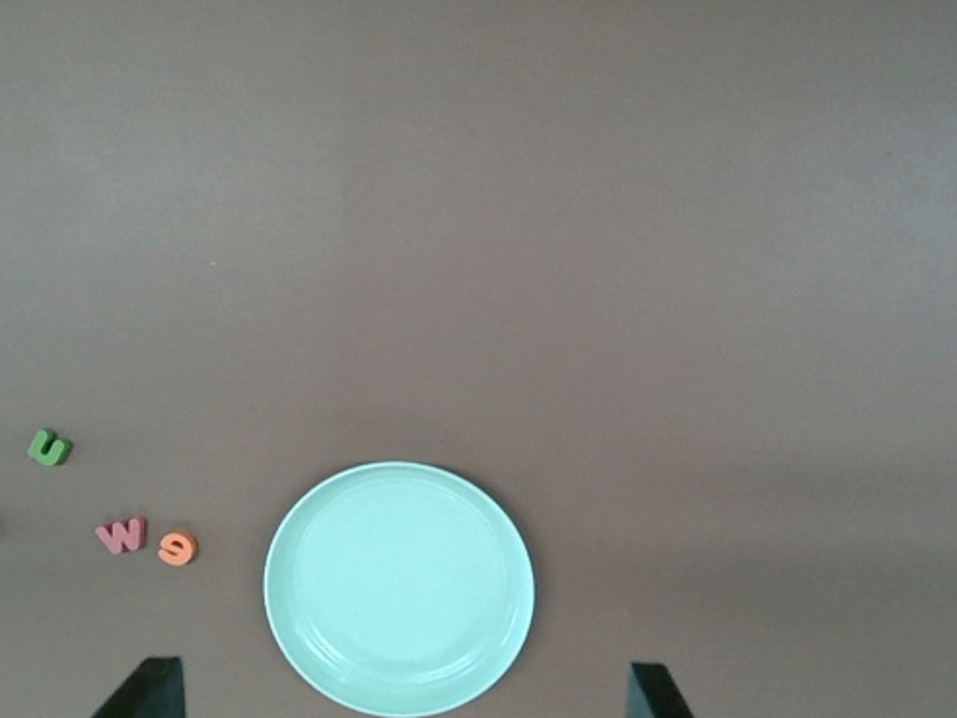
Q: Sideways, where's the blue plate seen at 399,582 compared to the fingertips in cm? Reply in plain English.
A: Estimate: 3.2 centimeters to the left.
Q: Determine the axial distance between the fingertips and the blue plate seen at 399,582. [cm] Reply in plain English.
A: Approx. 39.3 centimeters.
